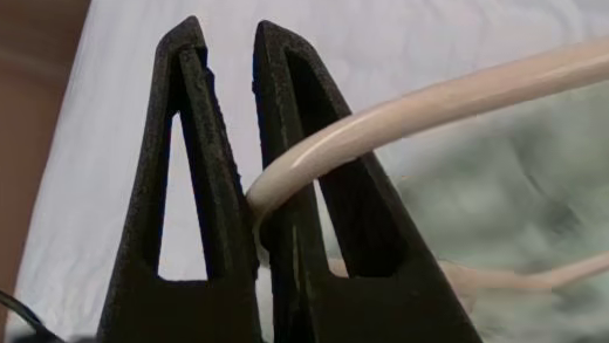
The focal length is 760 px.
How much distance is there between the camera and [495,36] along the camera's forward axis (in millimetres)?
600

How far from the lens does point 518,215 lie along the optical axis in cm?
50.1

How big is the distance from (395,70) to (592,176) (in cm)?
21.0

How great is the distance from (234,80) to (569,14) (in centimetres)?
33.5

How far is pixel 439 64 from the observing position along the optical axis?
0.620 metres

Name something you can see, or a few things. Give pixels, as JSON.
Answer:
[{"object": "thin cream-coloured wire-like hanger", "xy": [515, 79]}]

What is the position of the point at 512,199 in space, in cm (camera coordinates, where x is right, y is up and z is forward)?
(12.7, -1.6, 50.4)

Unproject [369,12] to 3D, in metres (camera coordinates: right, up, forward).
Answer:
(0.056, 0.141, 0.673)

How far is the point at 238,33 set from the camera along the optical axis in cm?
76.7

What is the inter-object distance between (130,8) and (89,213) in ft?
0.845

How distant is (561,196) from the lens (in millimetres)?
494

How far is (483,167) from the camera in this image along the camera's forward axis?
1.694 ft

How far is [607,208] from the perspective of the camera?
0.480 metres

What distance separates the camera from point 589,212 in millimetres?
486
